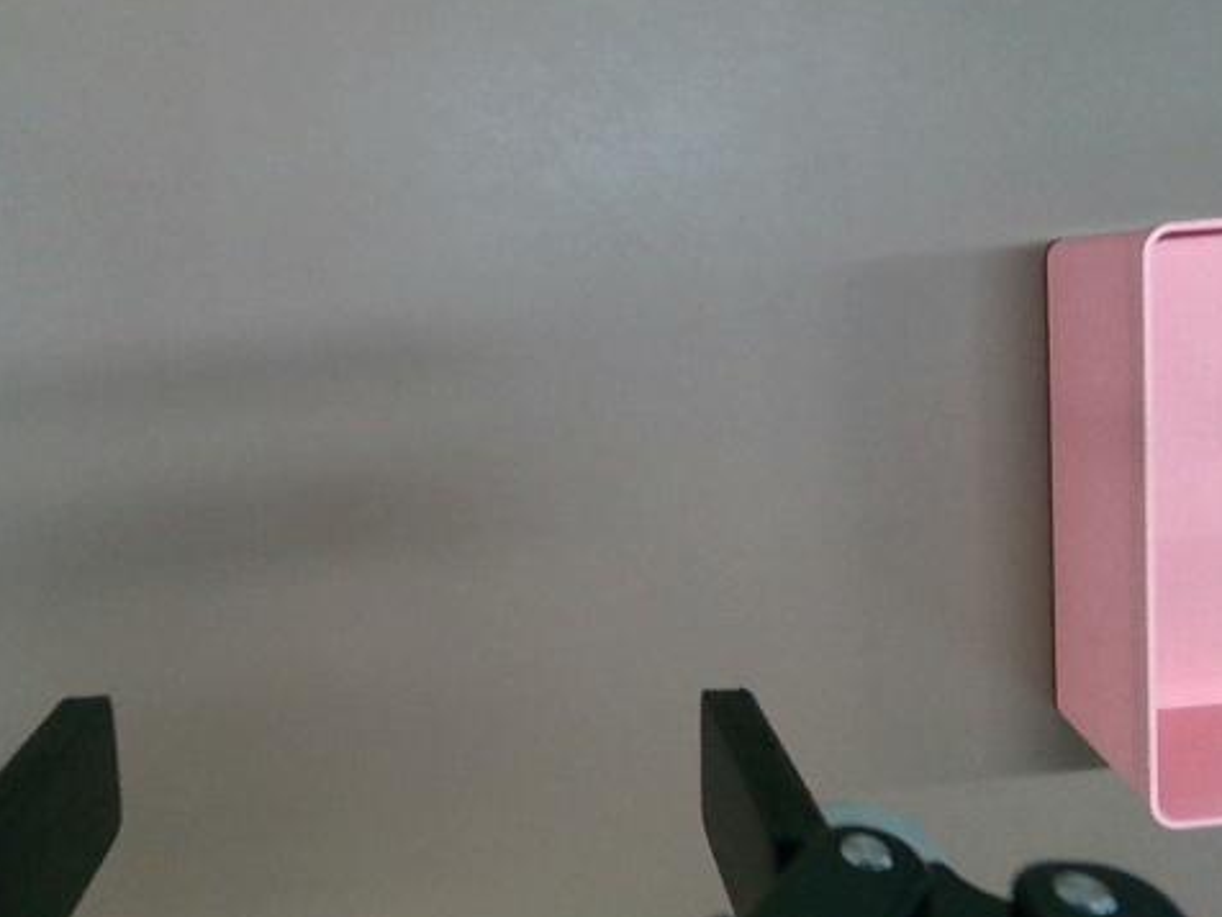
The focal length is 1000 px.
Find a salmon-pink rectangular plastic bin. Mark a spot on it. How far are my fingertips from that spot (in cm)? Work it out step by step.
Where the fingertips would meet: at (413, 705), depth: about 16.4 cm
Salmon-pink rectangular plastic bin: at (1171, 319), depth: about 58.9 cm
Forward = object depth - fingertip depth = 58.9 - 16.4 = 42.5 cm
Right of the fingertips: about 42.6 cm
Down from the fingertips: about -7.4 cm
Total distance = sqrt(forward^2 + right^2 + down^2) = sqrt(42.5^2 + 42.6^2 + (-7.4)^2) = 60.6 cm
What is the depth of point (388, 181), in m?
0.576
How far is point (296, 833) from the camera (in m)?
0.622
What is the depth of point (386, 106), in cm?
57.1
